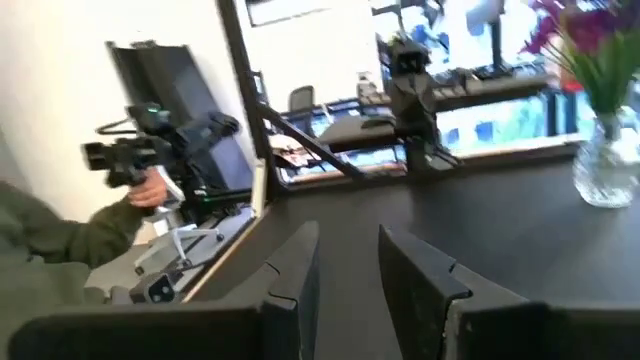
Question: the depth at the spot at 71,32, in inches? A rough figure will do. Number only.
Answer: 105

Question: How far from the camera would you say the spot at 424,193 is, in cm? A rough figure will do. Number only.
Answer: 67

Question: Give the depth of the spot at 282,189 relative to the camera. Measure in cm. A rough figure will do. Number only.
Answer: 81

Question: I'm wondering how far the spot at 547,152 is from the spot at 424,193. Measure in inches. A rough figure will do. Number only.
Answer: 12

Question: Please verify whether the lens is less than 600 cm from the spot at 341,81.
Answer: yes

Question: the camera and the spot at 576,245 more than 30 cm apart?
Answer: yes

